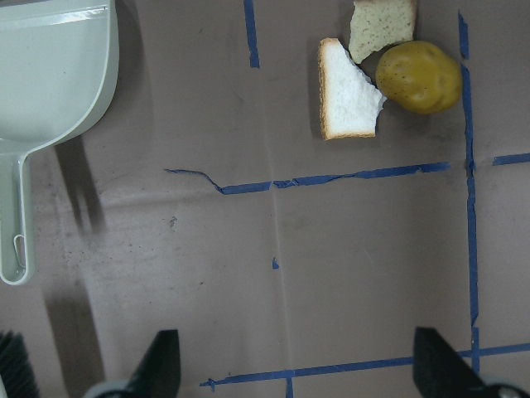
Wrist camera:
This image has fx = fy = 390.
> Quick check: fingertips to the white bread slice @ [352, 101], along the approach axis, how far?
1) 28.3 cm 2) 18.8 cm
1)
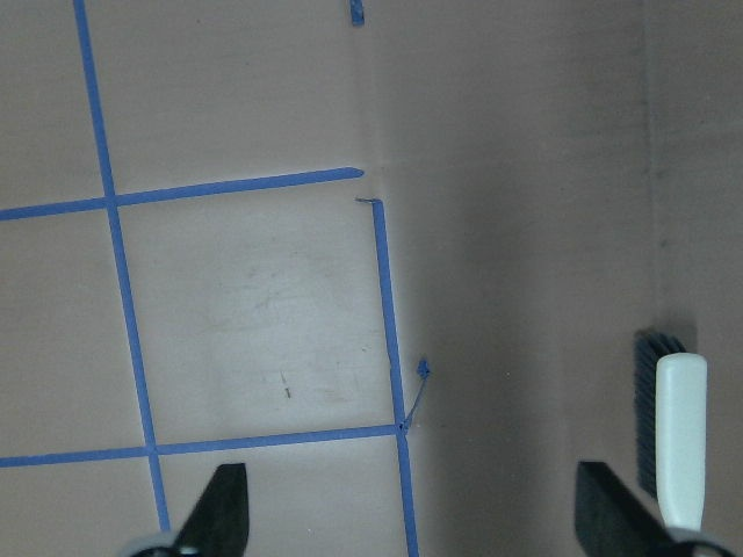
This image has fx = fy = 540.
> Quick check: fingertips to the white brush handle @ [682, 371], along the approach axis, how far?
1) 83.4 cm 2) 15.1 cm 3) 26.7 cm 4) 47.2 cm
3)
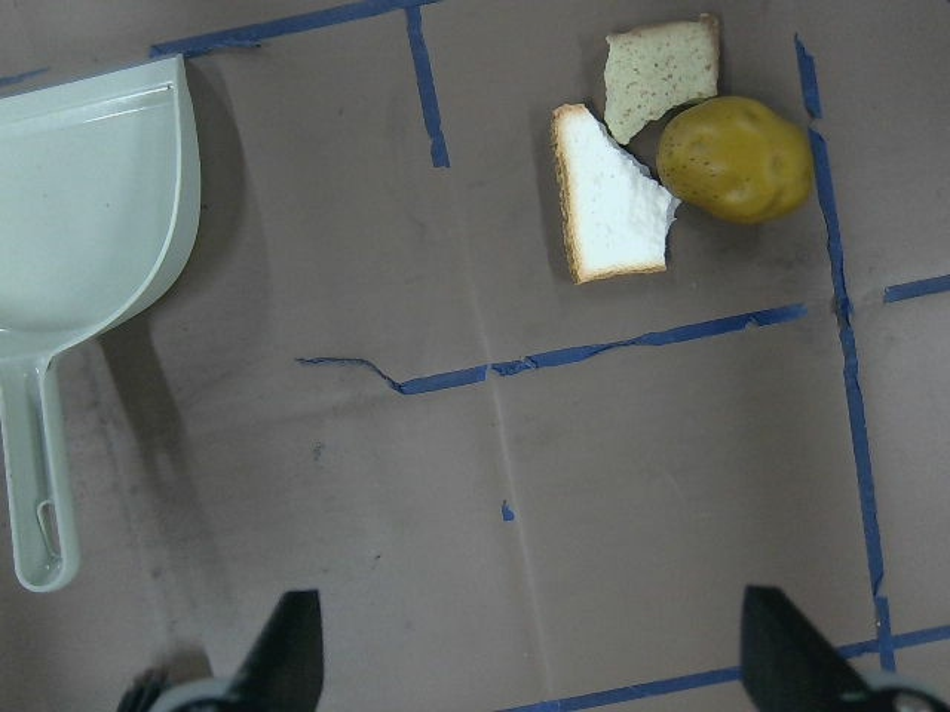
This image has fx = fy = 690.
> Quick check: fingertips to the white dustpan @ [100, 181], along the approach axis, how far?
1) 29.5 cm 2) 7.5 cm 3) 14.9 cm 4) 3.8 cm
1)
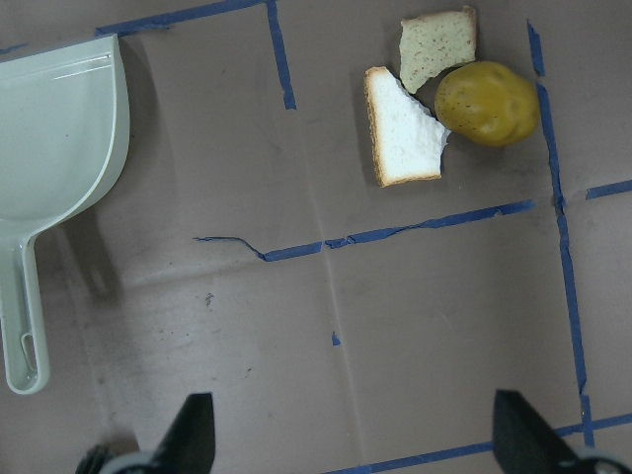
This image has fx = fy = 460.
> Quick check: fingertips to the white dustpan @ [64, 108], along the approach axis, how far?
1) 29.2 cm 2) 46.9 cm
1)
